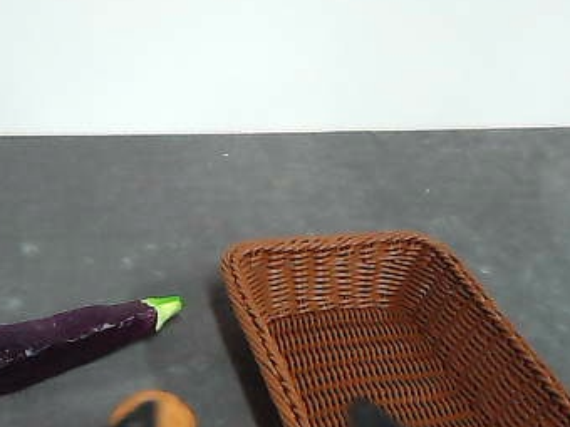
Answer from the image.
### which one closer to camera, the spot at (126,196) or the spot at (441,390)?
the spot at (441,390)

### is the spot at (22,342) closer than 400 millimetres to the camera
Answer yes or no.
no

### The spot at (10,377) and the spot at (538,71): how much farther off is the second one? A rough figure will do. Write numbers in words.
five hundred six millimetres

### So how far away from us is the spot at (379,424) in this picture? A rough figure will do. Write numbers in words.
one hundred seventeen millimetres

### How far off is the spot at (126,196) from the spot at (379,424)? A rough figure will do. Write numbers in words.
six hundred thirty-four millimetres

### Checking: how far is the spot at (538,71) from the spot at (22,342)? A rough figure will do. Write numbers in words.
seven hundred forty-three millimetres

### Quick one: depth of the spot at (460,399)? A rough figure will do. Write numbers in words.
five hundred sixty-two millimetres

### How far is the spot at (441,390) to the spot at (460,399)? A rough figure will do. Write numbers in words.
fourteen millimetres

